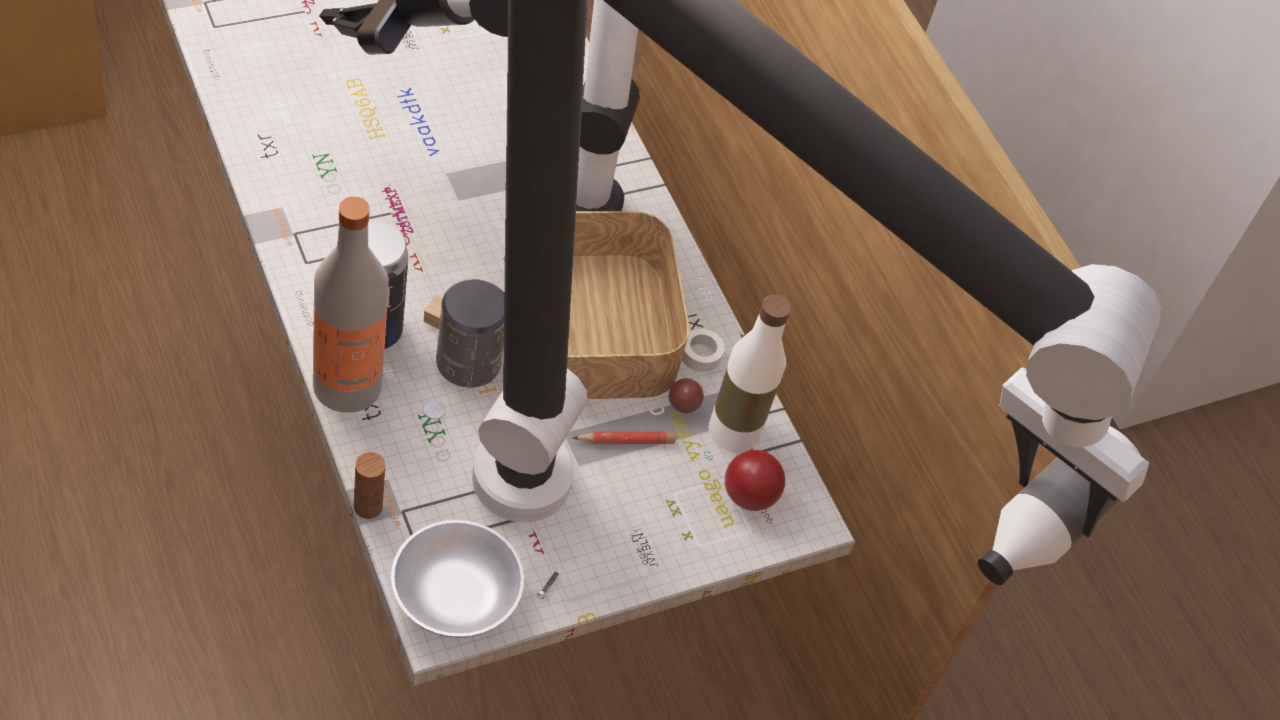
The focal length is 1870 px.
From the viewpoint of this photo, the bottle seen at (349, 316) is 1.91 m away.
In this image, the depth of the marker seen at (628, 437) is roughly 2.07 m.
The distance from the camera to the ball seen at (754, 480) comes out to 2.01 m.
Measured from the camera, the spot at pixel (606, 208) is 2.24 m away.
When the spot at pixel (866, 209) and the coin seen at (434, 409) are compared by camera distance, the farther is the coin seen at (434, 409).
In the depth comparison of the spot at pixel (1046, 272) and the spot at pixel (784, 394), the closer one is the spot at pixel (1046, 272).
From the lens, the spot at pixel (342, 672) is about 2.82 m away.
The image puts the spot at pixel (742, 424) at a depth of 2.05 m.
